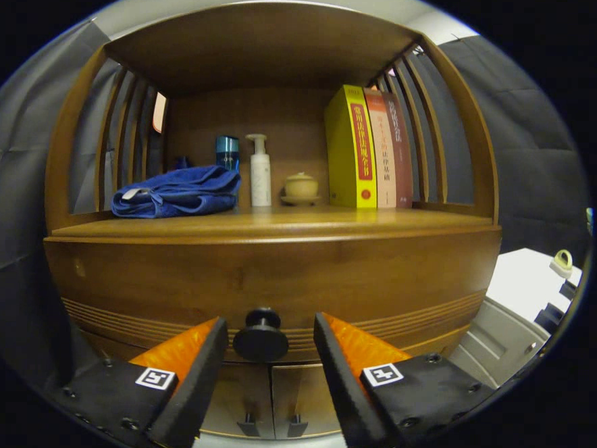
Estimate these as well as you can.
The distance between the lens and the surface at (96,211) is 242 millimeters.
In camera coordinates, the surface at (266,107) has a depth of 524 millimeters.
In this photo, of the folded blue towel at (178,193) and the white pump bottle at (259,173), the more distant one is the white pump bottle.
From the viewpoint of this photo, the surface at (87,188) is 290 millimeters away.
